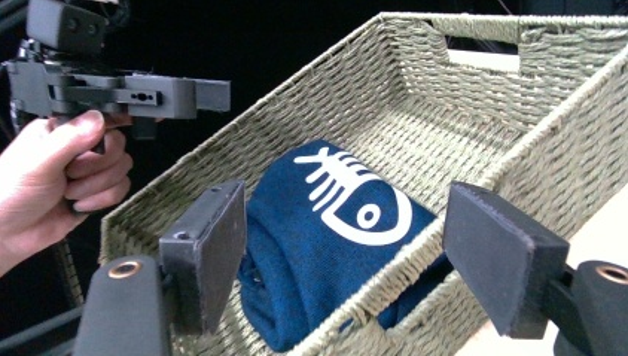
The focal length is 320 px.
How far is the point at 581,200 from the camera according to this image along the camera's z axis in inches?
8.51

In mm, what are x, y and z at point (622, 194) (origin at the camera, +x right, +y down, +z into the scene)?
(232, 12, 242)

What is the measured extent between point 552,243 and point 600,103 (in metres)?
0.177

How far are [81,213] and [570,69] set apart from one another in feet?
1.352

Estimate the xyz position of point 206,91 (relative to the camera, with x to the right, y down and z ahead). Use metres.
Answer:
(-0.089, -0.071, 0.265)

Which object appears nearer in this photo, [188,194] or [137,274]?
[137,274]

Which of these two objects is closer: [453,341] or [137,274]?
[137,274]

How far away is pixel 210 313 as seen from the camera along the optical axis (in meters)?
0.074

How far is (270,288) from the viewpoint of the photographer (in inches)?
10.34

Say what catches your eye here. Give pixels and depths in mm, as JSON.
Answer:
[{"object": "navy cloth", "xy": [326, 252], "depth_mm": 261}, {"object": "basket", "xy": [356, 312], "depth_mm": 146}]

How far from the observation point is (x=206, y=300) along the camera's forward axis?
0.232 feet

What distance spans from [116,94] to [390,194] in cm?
20.7

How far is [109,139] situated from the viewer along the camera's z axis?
0.254m

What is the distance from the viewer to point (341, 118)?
410 mm

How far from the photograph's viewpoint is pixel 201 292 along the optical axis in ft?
0.227

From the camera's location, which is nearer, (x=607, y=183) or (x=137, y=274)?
(x=137, y=274)

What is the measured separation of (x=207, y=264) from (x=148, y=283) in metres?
0.013

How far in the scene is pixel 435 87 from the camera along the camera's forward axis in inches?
15.27
